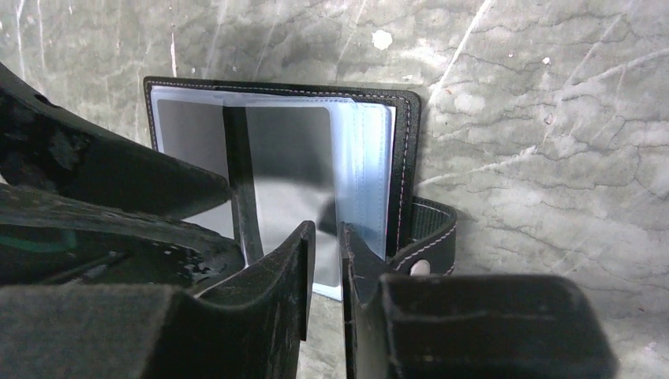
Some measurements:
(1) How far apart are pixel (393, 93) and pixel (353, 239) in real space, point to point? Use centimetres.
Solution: 5.6 cm
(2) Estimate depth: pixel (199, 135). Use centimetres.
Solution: 17.5 cm
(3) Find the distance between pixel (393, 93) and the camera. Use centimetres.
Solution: 12.7 cm
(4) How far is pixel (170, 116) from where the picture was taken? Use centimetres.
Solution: 18.2 cm
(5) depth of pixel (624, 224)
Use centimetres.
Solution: 10.9 cm
